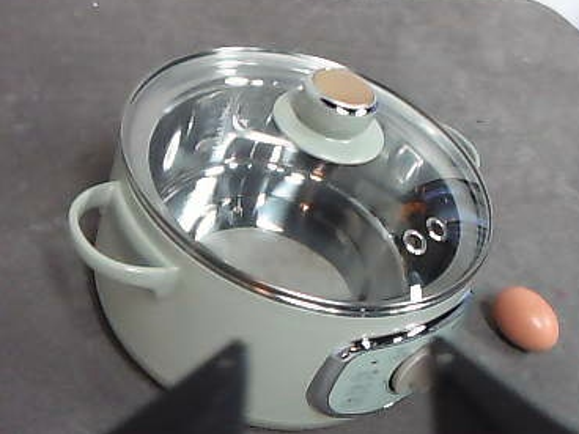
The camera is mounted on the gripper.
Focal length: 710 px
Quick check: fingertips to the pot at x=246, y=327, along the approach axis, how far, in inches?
About 8.3 in.
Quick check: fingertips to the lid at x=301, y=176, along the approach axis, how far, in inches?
About 15.9 in.
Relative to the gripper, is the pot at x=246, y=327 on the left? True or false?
True.
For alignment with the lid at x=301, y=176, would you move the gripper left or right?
The answer is left.
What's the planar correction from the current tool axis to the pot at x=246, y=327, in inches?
It's 1.9 in left and 4.4 in down.
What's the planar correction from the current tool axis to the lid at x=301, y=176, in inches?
Go 1.1 in left and 3.5 in down.
